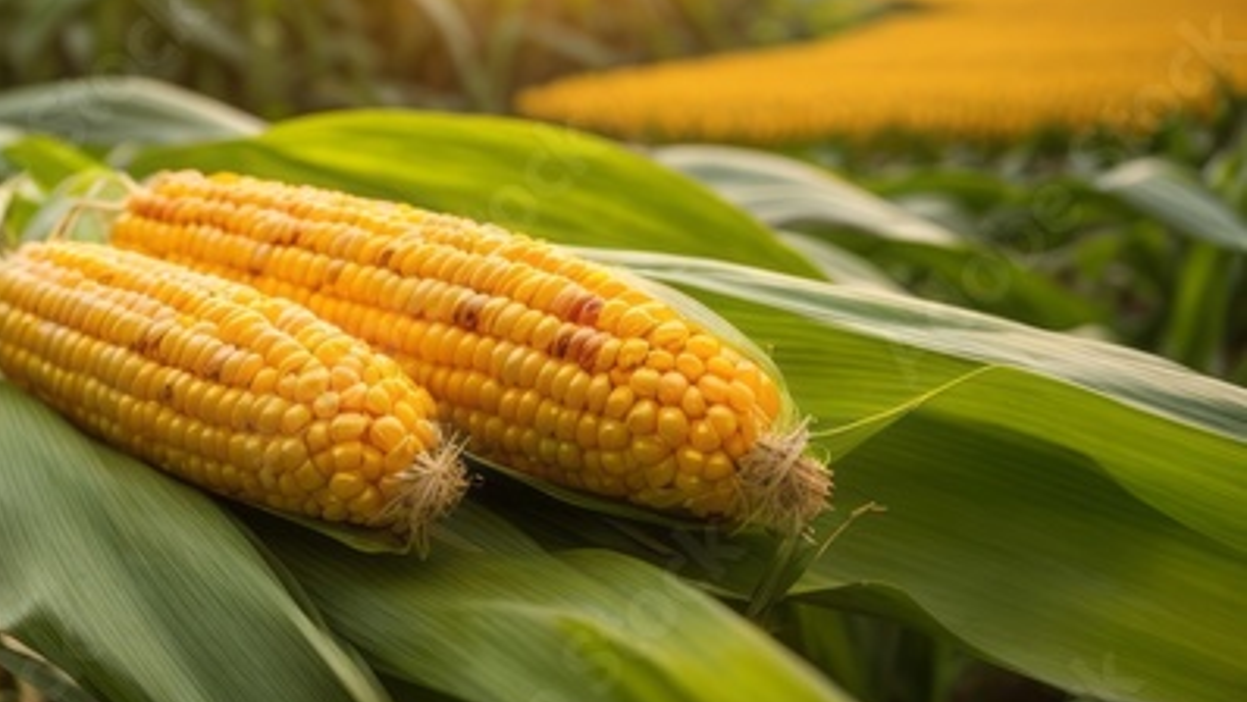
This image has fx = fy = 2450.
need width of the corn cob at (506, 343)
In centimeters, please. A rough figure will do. 5 cm
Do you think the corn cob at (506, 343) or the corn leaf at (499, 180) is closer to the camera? the corn cob
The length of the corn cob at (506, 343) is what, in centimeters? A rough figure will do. 17 cm
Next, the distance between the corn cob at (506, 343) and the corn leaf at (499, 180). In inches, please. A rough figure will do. 6 in
